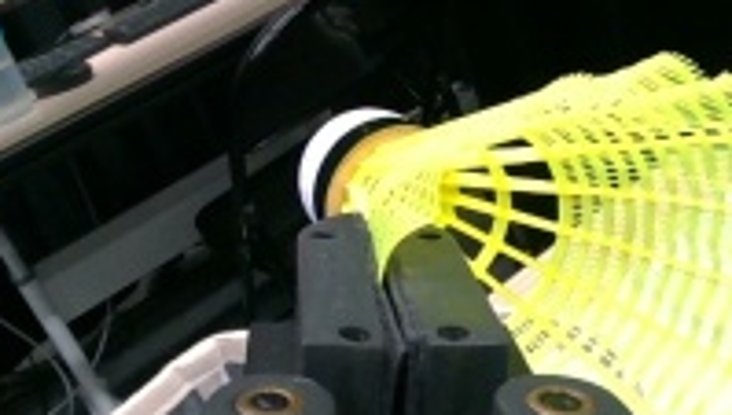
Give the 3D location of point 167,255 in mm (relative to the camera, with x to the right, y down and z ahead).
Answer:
(-436, 107, 1725)

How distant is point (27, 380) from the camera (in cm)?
181.6

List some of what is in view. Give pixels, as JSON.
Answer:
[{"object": "yellow shuttlecock", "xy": [623, 236]}]

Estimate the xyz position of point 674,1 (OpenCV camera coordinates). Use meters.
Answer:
(0.520, -0.344, 1.422)

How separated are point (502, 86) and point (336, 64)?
16.27 inches

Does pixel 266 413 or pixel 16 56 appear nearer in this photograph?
pixel 266 413

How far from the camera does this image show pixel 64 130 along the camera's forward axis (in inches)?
39.32

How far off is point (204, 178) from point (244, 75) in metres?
0.775

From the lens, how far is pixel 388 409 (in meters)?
0.084

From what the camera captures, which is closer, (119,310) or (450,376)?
(450,376)

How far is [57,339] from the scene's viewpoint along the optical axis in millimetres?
1602

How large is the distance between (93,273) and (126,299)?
0.422 meters

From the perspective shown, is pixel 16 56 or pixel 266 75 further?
pixel 16 56

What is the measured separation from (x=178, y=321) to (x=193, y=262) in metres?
0.253

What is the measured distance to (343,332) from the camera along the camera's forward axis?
0.086 m

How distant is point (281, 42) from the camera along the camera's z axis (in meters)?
1.021

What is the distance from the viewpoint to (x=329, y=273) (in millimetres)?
99

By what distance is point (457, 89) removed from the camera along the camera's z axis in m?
1.420
